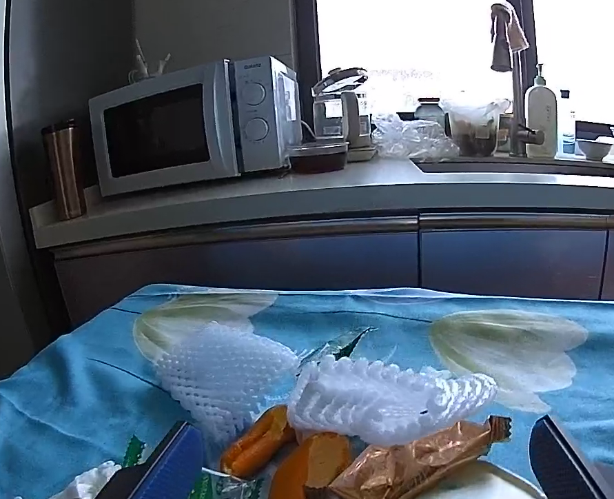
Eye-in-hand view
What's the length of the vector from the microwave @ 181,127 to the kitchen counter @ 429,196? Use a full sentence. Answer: The microwave @ 181,127 and the kitchen counter @ 429,196 sit about 52.3 cm from each other.
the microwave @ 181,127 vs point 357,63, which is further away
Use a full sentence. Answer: As for the microwave @ 181,127 and point 357,63, the farther away is point 357,63.
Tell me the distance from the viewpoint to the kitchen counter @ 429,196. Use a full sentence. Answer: The kitchen counter @ 429,196 lies at roughly 62.6 cm from the camera.
